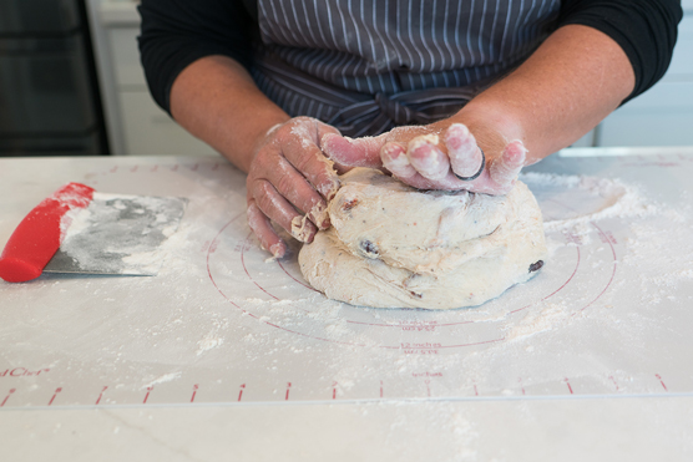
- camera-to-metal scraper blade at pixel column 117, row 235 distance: 49.5 cm
